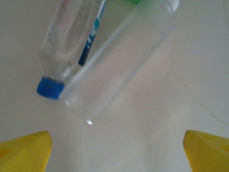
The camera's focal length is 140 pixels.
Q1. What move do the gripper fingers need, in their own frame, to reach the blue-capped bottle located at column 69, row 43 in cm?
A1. left: 5.6 cm, up: 4.5 cm, forward: 10.5 cm

